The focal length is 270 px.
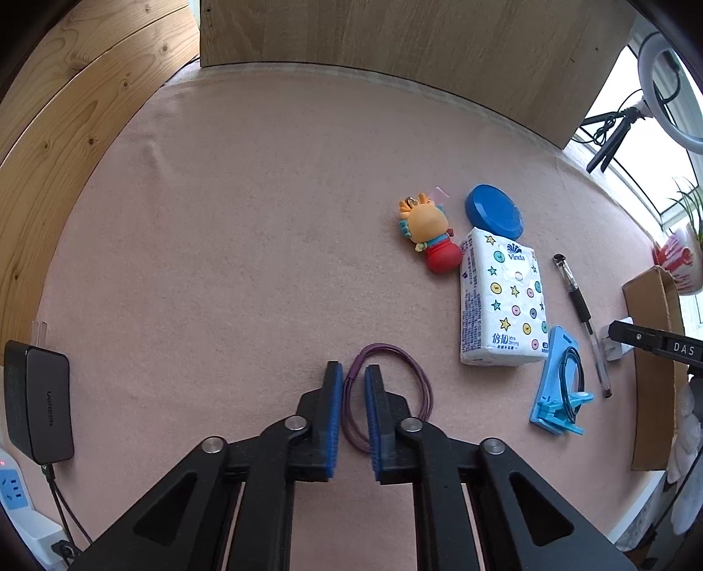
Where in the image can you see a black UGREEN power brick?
(38, 403)

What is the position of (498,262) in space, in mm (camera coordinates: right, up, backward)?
(81, 20, -134)

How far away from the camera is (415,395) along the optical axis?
5.14 inches

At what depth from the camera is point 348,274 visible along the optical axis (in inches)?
5.70

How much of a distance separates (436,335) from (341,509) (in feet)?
0.35

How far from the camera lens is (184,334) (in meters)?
0.12

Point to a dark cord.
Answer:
(562, 382)

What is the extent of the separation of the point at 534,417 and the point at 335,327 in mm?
142

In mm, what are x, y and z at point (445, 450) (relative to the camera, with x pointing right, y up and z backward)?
(26, -43, -65)

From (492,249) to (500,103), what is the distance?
300mm

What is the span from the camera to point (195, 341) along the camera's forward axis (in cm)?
11.8

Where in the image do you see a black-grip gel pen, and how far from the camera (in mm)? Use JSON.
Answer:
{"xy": [583, 316], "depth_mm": 171}

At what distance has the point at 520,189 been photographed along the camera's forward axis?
0.21 m

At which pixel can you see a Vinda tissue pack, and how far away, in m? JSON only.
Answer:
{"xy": [501, 303], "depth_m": 0.125}

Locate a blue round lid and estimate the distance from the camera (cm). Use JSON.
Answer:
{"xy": [495, 213], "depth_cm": 17.0}

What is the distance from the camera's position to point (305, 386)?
0.401ft

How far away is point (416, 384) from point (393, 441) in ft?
0.20

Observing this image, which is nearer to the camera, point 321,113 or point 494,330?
point 494,330

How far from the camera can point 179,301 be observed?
0.12 meters

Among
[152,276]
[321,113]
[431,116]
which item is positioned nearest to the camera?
[152,276]

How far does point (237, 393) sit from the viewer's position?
11.5 centimetres

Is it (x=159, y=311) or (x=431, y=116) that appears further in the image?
(x=431, y=116)
